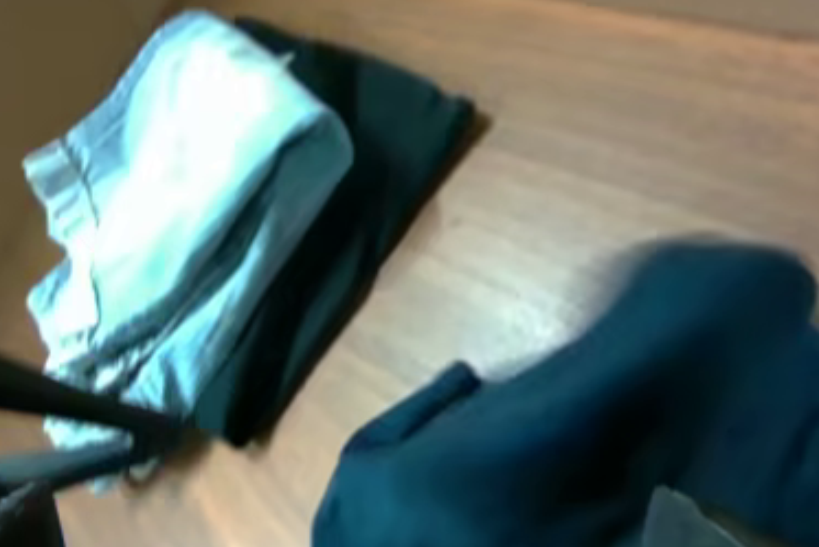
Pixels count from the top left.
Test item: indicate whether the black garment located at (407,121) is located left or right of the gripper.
Right.

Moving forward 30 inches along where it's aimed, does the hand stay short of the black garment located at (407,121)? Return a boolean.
False

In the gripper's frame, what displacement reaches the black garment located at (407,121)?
Right by 0.8 inches, down by 1.3 inches and forward by 14.2 inches.

